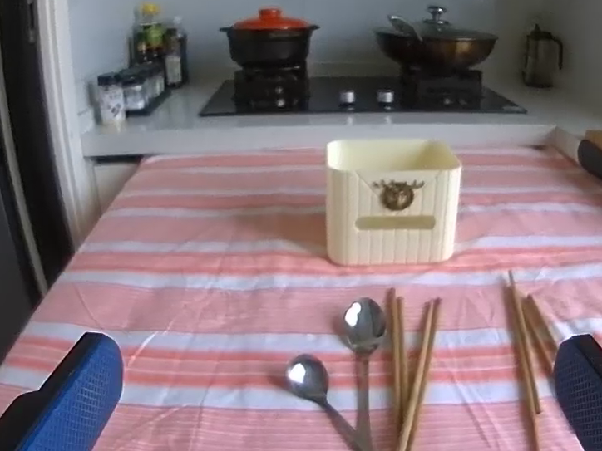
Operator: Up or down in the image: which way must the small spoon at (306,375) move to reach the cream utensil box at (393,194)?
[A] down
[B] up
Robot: B
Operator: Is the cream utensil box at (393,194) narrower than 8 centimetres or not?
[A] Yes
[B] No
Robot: B
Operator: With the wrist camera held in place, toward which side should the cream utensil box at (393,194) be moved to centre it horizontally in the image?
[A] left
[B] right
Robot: A
